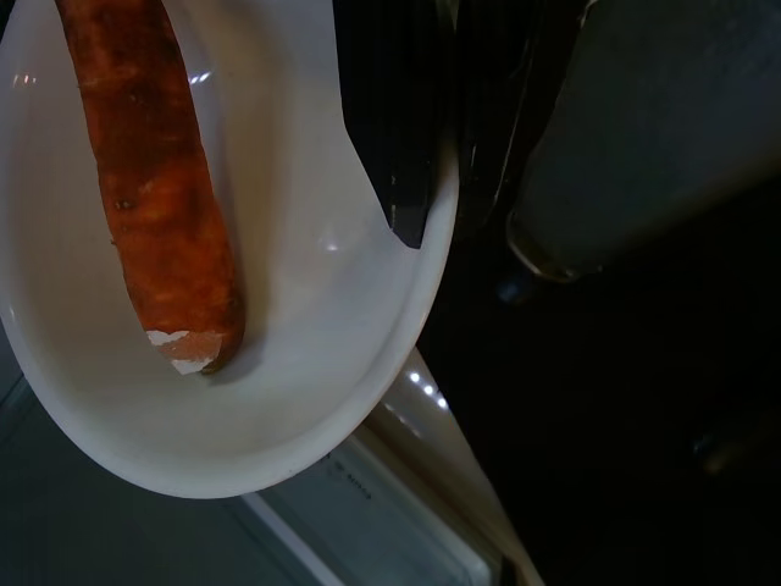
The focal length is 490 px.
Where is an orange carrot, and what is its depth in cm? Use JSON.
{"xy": [153, 183], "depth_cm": 12.5}
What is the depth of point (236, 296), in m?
0.142
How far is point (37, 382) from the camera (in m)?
0.135
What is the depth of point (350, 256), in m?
0.130
